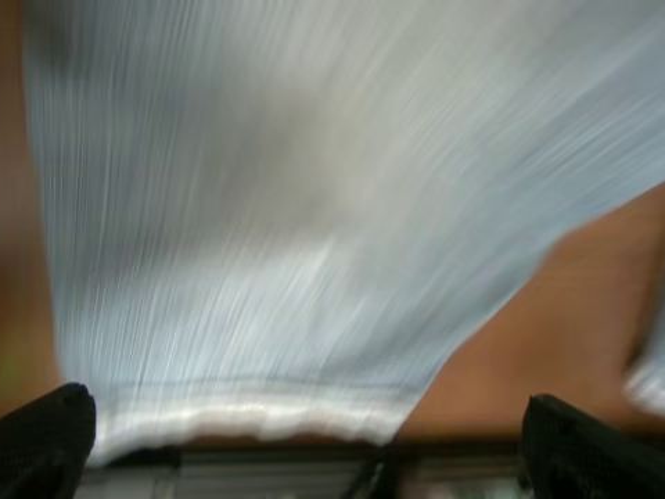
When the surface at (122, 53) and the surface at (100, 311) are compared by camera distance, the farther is the surface at (100, 311).
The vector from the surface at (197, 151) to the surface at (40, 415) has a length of 10.2 centimetres.
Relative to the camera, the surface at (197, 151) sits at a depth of 15.5 centimetres.
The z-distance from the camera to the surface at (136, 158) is 15.1 centimetres.
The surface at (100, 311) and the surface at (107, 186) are 6.5 centimetres apart.
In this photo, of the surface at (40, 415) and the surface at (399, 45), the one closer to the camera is the surface at (40, 415).
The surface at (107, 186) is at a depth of 15.5 centimetres.
